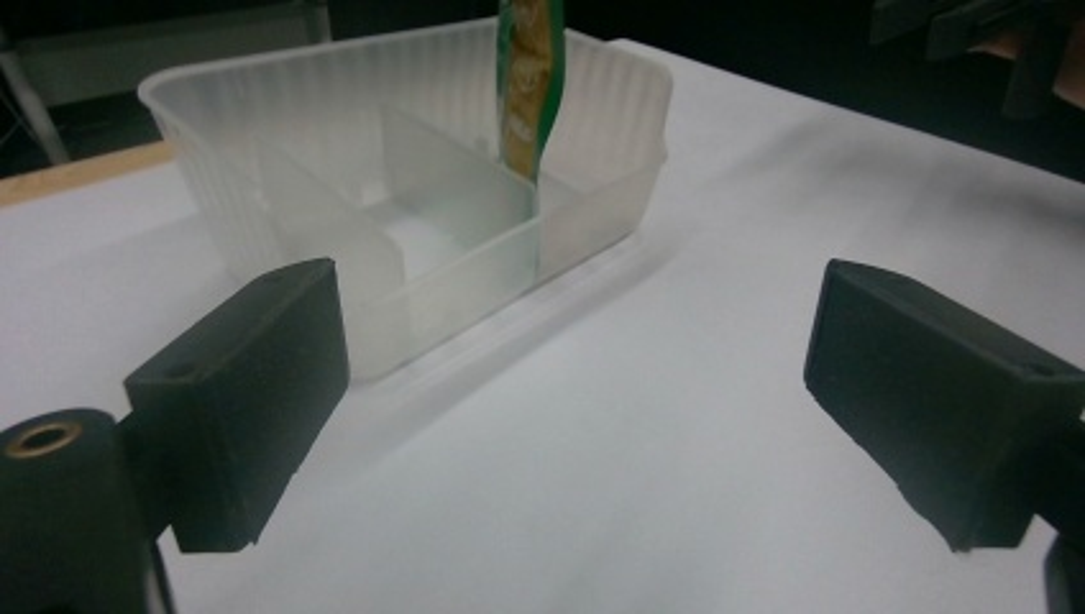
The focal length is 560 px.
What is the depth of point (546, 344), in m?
0.27
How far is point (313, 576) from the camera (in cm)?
17.6
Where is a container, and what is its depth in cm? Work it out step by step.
Pixel: (333, 136)
Edge pixels: (213, 232), (660, 162)
Size in the image = √((660 - 213)² + (232 - 162)²) = 452 px
Physical size ≈ 22.5 cm
Depth = focal length · physical size / size in the image = 560 · 22.5 / 452 = 27.9 cm
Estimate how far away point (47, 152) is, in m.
1.31
